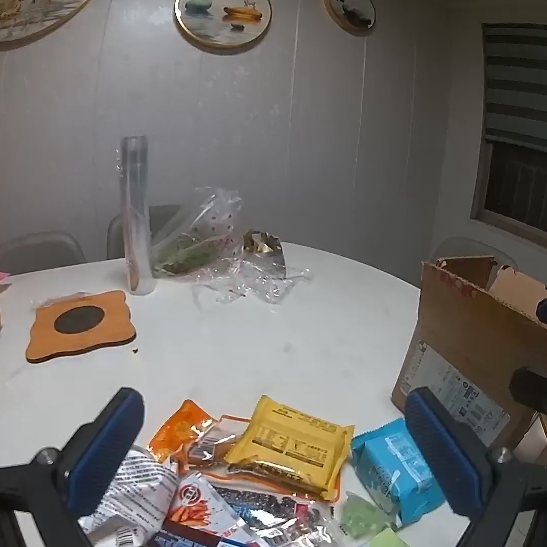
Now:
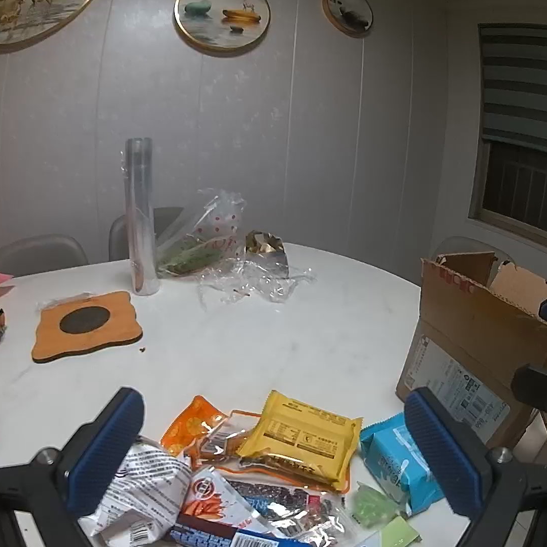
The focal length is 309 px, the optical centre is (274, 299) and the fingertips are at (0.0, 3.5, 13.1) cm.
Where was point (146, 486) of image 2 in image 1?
[131, 492]
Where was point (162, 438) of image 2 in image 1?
[150, 442]
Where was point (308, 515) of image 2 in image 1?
[295, 524]
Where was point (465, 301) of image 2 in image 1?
[464, 306]
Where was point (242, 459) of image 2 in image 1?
[229, 466]
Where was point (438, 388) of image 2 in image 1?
[436, 392]
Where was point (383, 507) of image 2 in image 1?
[372, 518]
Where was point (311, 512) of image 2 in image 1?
[298, 521]
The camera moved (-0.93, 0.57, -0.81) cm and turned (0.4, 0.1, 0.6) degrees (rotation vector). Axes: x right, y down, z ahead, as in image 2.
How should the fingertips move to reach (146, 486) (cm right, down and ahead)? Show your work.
In image 1: (131, 492)
Lens distortion: too large to triangulate
Depth by eye ≈ 17.8 cm
Right of the camera ≈ -9.2 cm
Down from the camera ≈ 13.4 cm
From the fingertips = (right, down, depth) - fingertips = (-9.2, 13.4, 17.8) - (0.0, 3.5, 13.1) = (-9.2, 9.9, 4.7) cm
Would closing now pinch that exact spot? no
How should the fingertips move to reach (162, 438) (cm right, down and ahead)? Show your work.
In image 1: (150, 442)
Lens distortion: too large to triangulate
Depth by eye ≈ 25.4 cm
Right of the camera ≈ -10.4 cm
Down from the camera ≈ 13.0 cm
From the fingertips = (right, down, depth) - fingertips = (-10.4, 13.0, 25.4) - (0.0, 3.5, 13.1) = (-10.4, 9.5, 12.3) cm
Would closing now pinch that exact spot? no
